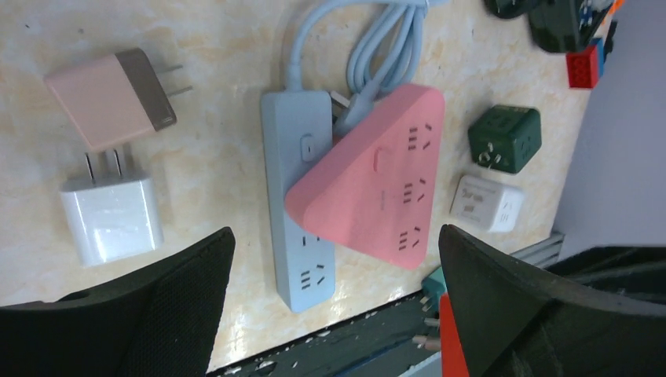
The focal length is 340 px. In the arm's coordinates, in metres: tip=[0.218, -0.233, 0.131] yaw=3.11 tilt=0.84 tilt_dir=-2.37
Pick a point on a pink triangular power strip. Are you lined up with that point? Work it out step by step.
Pink triangular power strip: pixel (369, 177)
Spot straight below the gripper: (235, 175)
Gap right in the picture ≈ 0.069 m
Gap up in the picture ≈ 0.001 m
Picture right, in the arm's axes = (cos(yaw), sin(yaw)) = (cos(3.11), sin(3.11)) = (-1.000, 0.032)
Picture up, in the arm's axes = (-sin(yaw), cos(yaw)) = (-0.032, -1.000)
Move = gap right × picture right + gap up × picture up = 0.069 × (-1.000, 0.032) + 0.001 × (-0.032, -1.000) = (-0.069, 0.001) m
New position = tip + move = (0.218, -0.233) + (-0.069, 0.001) = (0.149, -0.232) m
Distance to move = √((-0.069)² + 0.001²) = 0.069 m
Lined up (within 0.02 m)? 0.069 ≥ 0.02, so no
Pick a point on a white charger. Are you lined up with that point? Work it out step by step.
White charger: pixel (112, 220)
Spot straight below the gripper: (235, 175)
Gap right in the picture ≈ -0.078 m
Gap up in the picture ≈ -0.005 m
Picture right, in the arm's axes = (cos(yaw), sin(yaw)) = (cos(3.11), sin(3.11)) = (-1.000, 0.032)
Picture up, in the arm's axes = (-sin(yaw), cos(yaw)) = (-0.032, -1.000)
Move = gap right × picture right + gap up × picture up = -0.078 × (-1.000, 0.032) + (-0.005) × (-0.032, -1.000) = (0.078, 0.003) m
New position = tip + move = (0.218, -0.233) + (0.078, 0.003) = (0.296, -0.230) m
Distance to move = √(0.078² + 0.003²) = 0.078 m
Lined up (within 0.02 m)? 0.078 ≥ 0.02, so no
